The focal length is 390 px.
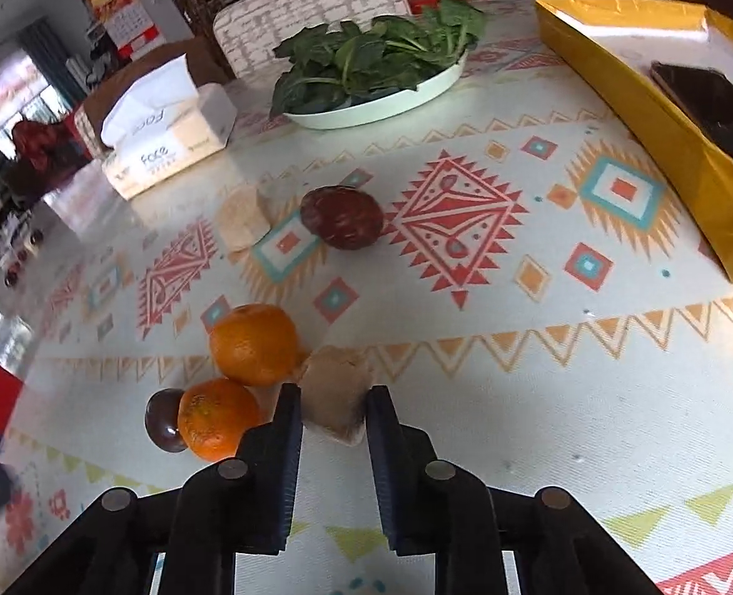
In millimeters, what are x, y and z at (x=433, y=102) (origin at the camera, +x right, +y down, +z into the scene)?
(53, -145, 258)

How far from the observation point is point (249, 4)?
0.611m

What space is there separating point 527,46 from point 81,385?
1.525ft

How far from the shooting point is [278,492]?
0.074m

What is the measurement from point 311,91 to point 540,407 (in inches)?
10.54

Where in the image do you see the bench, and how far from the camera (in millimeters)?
[314, 5], 618 millimeters

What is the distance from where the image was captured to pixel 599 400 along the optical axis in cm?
11.0

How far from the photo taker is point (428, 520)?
0.225 ft

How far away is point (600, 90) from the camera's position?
197 mm

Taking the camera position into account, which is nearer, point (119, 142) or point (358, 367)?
point (358, 367)

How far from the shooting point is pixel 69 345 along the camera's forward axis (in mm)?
239

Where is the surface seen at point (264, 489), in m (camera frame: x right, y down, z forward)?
(-0.022, 0.042, 0.075)

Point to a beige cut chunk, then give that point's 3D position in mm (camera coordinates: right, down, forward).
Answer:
(336, 388), at (-9, 28, 115)

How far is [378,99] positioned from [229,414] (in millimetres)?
223

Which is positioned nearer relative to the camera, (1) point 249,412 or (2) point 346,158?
(1) point 249,412

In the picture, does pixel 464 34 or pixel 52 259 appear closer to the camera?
pixel 464 34

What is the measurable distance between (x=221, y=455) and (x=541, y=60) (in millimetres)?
356

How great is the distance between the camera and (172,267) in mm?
243

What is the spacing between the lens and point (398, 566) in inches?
3.93
